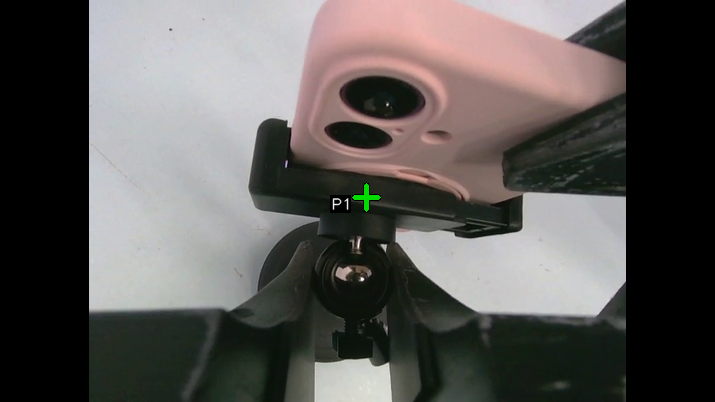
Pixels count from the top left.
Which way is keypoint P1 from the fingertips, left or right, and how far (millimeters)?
right by 4
